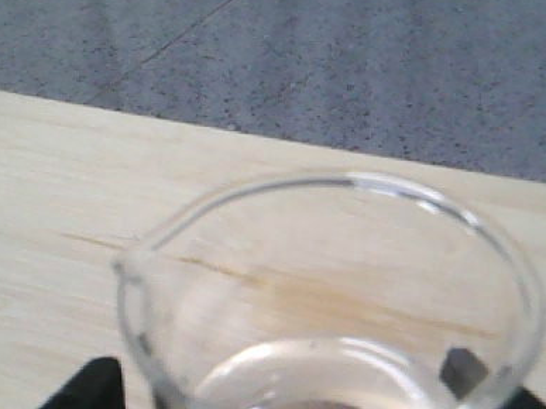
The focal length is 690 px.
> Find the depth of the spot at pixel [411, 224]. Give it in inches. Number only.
7.3
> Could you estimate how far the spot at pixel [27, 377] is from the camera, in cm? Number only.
14.9
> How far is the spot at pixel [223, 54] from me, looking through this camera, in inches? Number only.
13.8
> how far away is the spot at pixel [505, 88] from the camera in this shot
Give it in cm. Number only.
30.9
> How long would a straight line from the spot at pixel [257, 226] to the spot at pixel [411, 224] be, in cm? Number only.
4.2
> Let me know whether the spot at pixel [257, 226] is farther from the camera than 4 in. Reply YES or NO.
YES.
